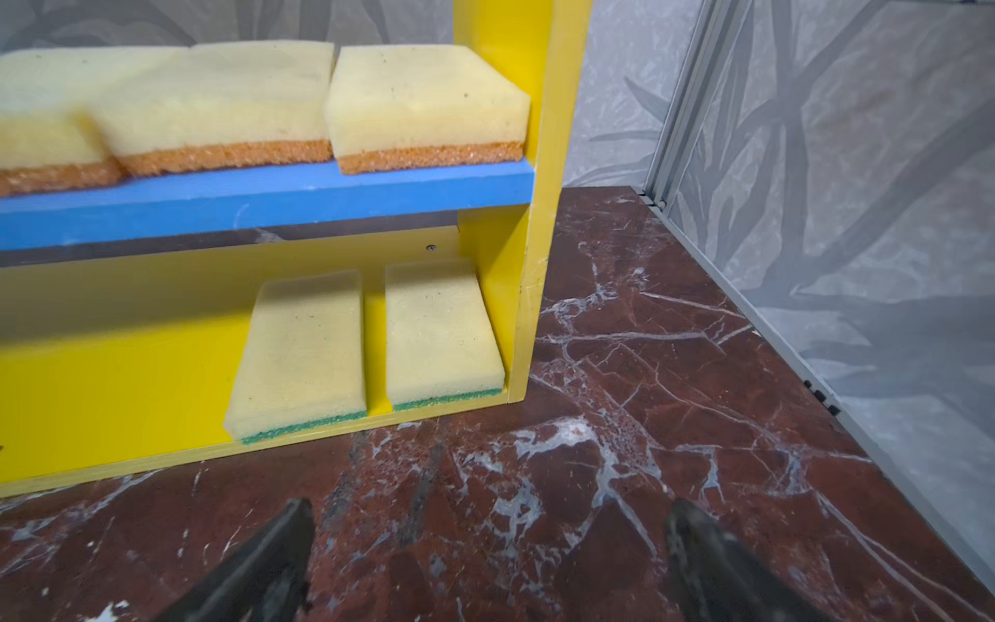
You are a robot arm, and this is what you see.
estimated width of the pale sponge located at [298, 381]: 0.070 m.
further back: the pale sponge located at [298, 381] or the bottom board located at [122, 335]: The bottom board.
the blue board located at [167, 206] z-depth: 0.115 m.
